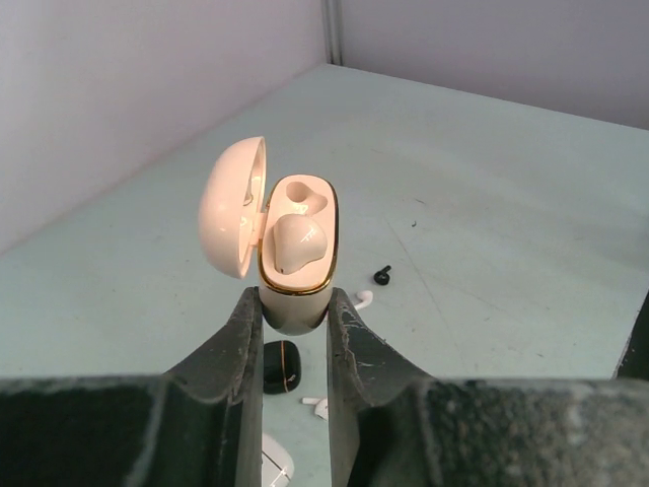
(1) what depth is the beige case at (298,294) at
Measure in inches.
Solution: 4.5
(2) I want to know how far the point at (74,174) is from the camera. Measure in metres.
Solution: 0.650
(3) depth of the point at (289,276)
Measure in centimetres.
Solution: 11.6
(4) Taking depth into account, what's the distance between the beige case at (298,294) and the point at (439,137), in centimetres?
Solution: 64.7
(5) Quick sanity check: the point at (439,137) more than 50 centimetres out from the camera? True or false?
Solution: true
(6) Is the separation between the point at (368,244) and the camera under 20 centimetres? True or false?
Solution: false
